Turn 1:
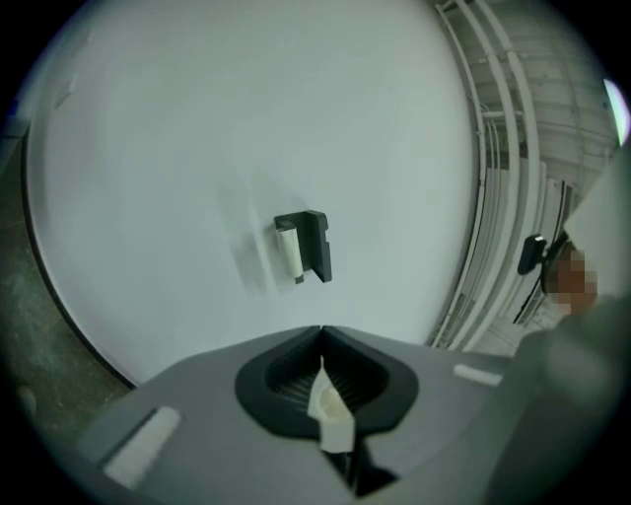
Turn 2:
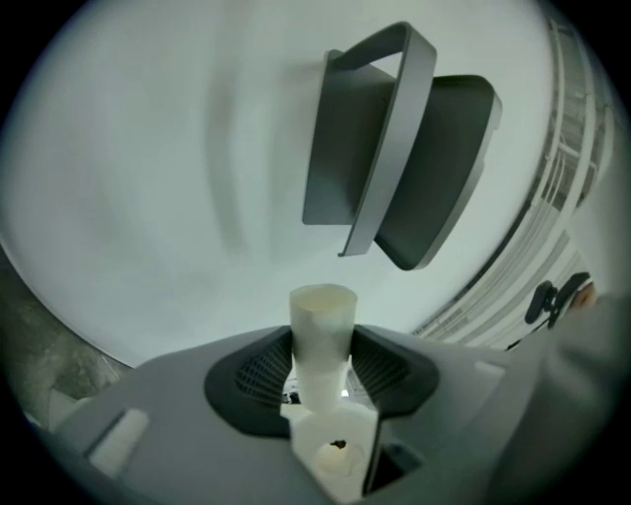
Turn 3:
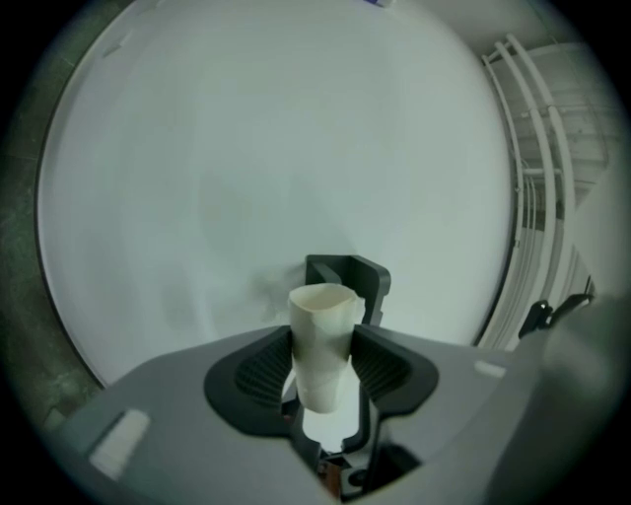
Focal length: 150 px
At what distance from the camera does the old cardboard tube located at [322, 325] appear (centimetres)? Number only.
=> 9.2
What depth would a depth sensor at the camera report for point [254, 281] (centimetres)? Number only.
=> 22.7
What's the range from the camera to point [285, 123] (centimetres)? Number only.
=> 18.8
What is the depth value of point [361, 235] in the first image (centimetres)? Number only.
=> 42.0
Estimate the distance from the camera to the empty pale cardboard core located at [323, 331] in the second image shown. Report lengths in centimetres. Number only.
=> 9.1
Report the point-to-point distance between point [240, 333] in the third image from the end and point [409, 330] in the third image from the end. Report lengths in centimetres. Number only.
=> 84.9
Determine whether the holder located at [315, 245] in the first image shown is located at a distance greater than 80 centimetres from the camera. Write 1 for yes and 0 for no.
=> 0
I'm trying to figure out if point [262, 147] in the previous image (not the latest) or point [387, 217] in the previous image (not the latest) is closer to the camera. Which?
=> point [262, 147] in the previous image (not the latest)
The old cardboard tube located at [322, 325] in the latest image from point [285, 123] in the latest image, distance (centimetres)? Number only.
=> 27.4
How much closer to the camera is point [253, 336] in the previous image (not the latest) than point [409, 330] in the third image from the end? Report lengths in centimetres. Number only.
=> 62.3
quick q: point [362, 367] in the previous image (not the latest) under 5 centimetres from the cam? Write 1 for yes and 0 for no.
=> 0
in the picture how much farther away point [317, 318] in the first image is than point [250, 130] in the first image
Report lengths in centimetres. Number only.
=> 20.9
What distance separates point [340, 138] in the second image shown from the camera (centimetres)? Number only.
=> 11.0
